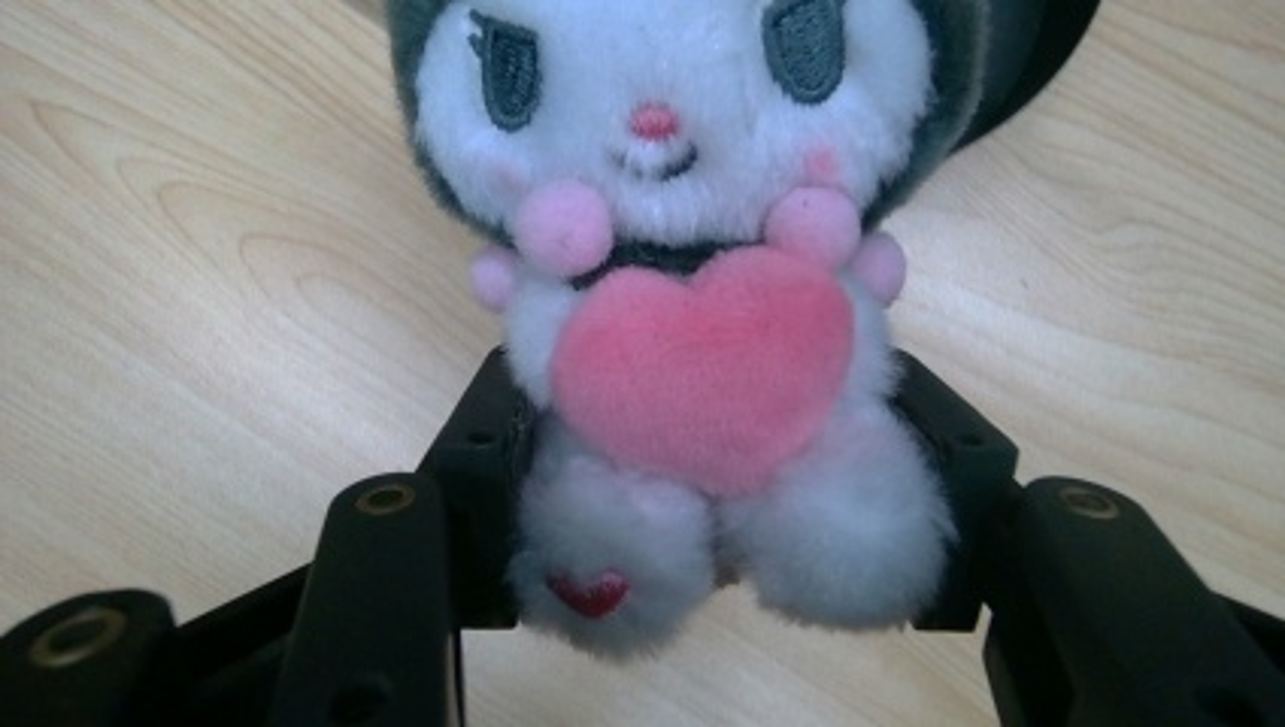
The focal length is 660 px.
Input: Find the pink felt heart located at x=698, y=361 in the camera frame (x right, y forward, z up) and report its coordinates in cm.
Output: 0.5, 5.7, 0.0
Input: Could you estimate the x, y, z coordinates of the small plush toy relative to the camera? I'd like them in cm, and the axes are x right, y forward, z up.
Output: 0.3, 5.8, 1.9
